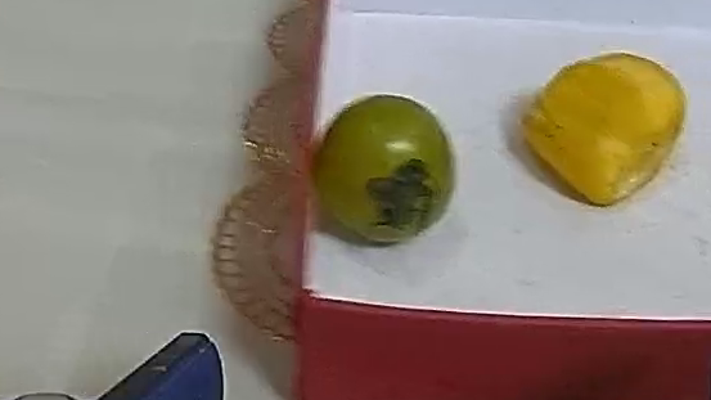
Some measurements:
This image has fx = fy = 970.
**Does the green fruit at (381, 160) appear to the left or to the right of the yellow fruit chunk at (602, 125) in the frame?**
left

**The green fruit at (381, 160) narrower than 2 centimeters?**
no

